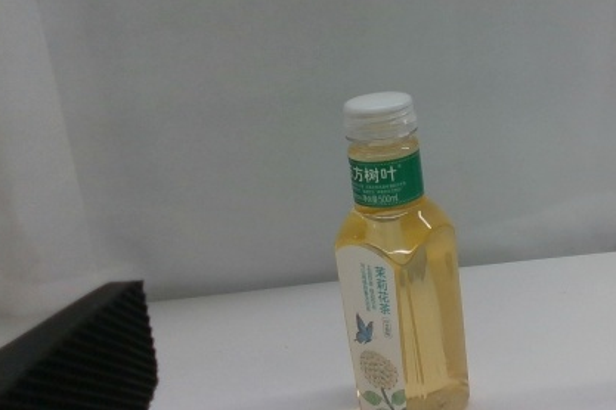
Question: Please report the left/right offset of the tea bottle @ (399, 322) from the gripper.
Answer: 0.9 cm left

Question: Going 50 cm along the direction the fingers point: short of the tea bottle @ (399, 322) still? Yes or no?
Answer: no

